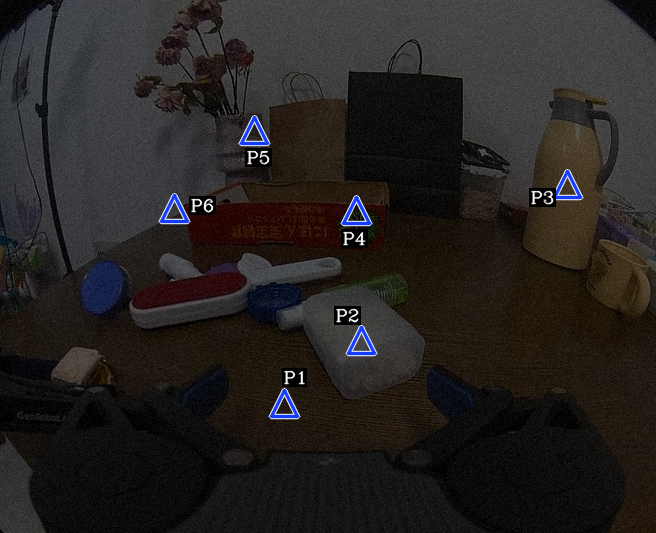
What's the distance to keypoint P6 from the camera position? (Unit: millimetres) 916 mm.
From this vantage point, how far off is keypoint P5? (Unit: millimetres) 649 mm.
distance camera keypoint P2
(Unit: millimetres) 193 mm.
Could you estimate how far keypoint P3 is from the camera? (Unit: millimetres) 346 mm.
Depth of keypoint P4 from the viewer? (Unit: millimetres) 411 mm.
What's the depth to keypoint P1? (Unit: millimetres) 198 mm.
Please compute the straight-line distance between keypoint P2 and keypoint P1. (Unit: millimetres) 68 mm.
